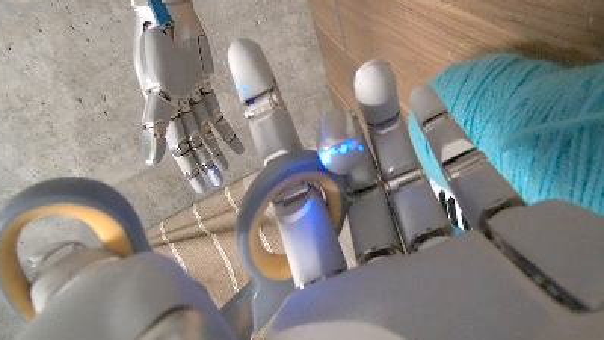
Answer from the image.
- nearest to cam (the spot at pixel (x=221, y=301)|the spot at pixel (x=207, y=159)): spot at pixel (x=207, y=159)
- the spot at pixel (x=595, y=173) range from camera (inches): 5.2
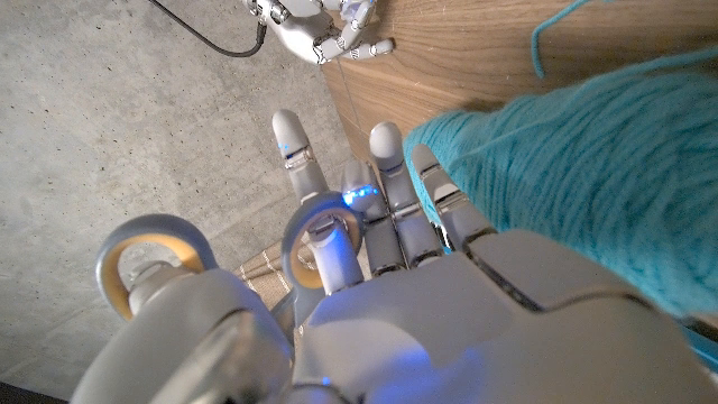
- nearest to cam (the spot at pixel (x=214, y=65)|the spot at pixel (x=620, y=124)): spot at pixel (x=620, y=124)
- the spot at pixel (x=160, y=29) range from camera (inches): 25.5
